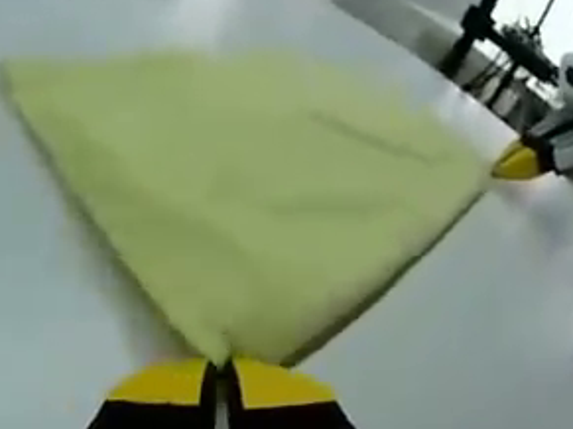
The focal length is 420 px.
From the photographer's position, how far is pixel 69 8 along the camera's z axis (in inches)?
11.54

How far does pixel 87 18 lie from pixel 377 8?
4.915 meters

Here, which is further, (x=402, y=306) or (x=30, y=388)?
(x=402, y=306)

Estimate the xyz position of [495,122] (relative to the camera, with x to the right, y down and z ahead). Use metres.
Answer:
(0.338, -0.136, 0.597)

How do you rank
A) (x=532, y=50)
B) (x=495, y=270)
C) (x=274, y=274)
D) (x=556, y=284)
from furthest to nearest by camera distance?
(x=532, y=50) > (x=556, y=284) > (x=495, y=270) > (x=274, y=274)

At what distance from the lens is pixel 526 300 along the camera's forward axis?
253mm

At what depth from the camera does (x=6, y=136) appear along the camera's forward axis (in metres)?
0.163

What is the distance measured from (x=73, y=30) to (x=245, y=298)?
253mm

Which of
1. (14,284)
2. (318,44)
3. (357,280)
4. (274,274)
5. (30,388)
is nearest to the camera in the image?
(30,388)

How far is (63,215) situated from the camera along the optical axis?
0.488ft

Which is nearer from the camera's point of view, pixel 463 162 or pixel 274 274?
pixel 274 274

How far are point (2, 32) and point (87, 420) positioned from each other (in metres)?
0.269

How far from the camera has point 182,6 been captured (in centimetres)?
39.5

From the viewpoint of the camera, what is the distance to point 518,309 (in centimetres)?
24.0

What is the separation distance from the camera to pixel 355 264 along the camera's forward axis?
0.197 m

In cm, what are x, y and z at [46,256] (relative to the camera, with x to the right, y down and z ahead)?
(-8.6, 1.7, 13.3)

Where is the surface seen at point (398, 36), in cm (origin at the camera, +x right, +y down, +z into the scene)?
(137.6, -203.2, 446.7)

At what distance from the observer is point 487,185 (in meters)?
0.369

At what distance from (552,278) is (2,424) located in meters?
0.366

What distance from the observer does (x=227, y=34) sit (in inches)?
14.91

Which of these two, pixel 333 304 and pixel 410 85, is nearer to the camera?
pixel 333 304

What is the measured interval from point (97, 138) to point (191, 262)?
83 mm

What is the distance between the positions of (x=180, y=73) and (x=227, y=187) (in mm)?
118
